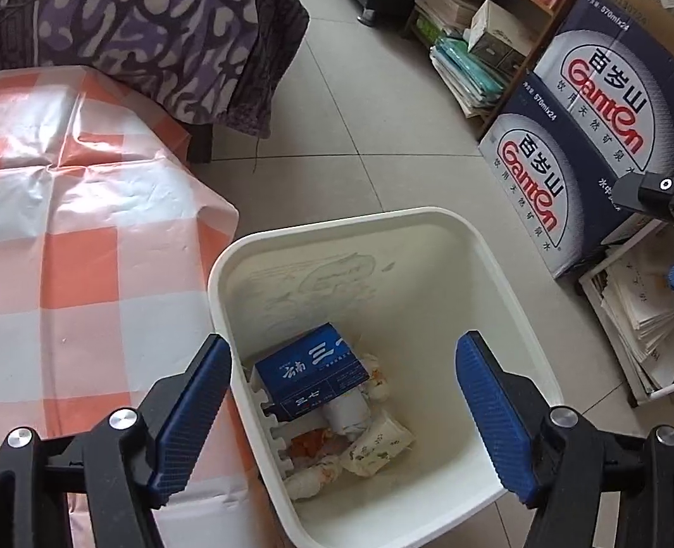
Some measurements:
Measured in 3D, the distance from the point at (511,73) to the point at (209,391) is 36.1 inches.
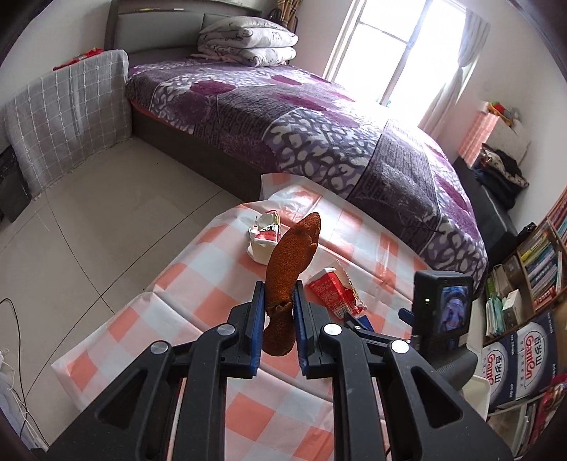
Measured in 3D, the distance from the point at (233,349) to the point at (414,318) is 6.7 inches.
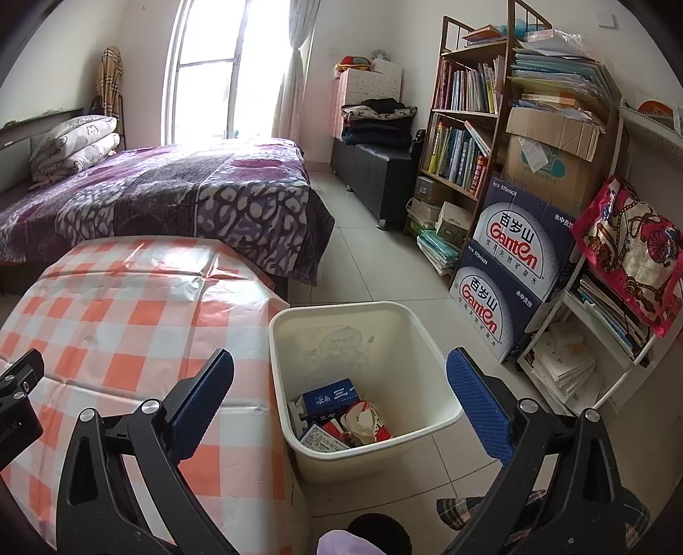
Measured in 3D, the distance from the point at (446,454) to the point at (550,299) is 18.7 inches.
